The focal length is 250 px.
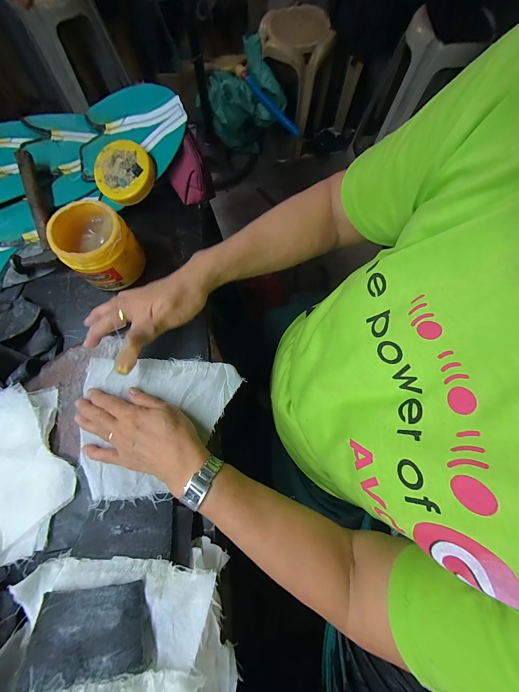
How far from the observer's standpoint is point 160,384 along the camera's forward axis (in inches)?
13.24

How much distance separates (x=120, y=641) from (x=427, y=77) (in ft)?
5.04

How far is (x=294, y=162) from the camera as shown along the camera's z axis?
4.515 ft

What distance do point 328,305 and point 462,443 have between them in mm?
175

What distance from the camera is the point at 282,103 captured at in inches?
43.38

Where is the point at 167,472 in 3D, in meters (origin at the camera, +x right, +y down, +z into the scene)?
(-0.096, 0.133, 0.267)

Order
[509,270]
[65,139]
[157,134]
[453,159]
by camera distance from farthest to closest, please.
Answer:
1. [65,139]
2. [157,134]
3. [453,159]
4. [509,270]

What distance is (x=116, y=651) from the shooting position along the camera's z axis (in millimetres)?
232

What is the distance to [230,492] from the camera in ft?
0.85

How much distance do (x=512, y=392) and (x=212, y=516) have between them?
27.1 cm

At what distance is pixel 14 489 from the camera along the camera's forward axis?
31.4 centimetres

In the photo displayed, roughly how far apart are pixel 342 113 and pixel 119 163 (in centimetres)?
150.2

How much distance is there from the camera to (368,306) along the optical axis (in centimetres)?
22.2

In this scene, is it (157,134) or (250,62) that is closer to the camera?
(157,134)

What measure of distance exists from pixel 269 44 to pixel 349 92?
17.40 inches

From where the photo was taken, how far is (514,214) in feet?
0.44

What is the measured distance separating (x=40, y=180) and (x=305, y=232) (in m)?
0.45

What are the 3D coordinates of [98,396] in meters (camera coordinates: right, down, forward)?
(-0.202, 0.064, 0.318)

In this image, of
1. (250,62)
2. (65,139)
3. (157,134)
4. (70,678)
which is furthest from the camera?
(250,62)

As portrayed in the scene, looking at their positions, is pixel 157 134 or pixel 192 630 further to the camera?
pixel 157 134

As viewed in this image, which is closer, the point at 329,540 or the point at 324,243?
the point at 329,540

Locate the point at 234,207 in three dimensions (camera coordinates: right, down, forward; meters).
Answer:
(-0.131, -0.722, 1.325)

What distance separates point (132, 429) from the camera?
0.928ft
